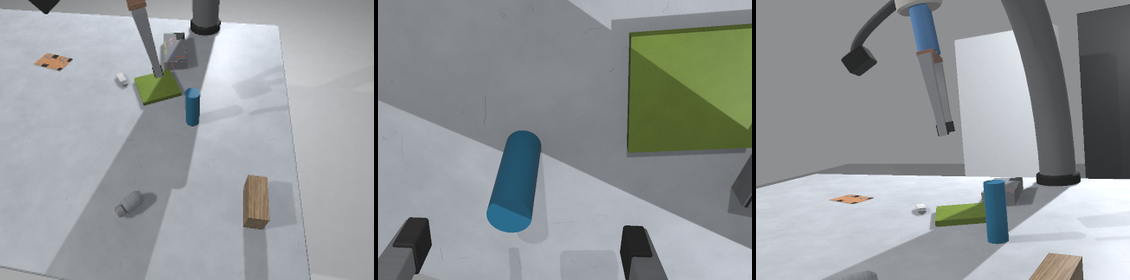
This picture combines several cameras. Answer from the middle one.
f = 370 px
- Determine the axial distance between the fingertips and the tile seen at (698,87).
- 5.1 inches
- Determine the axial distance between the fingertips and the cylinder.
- 3.4 inches
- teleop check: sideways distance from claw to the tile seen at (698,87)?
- Right: 4.1 inches
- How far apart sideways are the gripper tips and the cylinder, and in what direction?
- Left: 0.6 inches
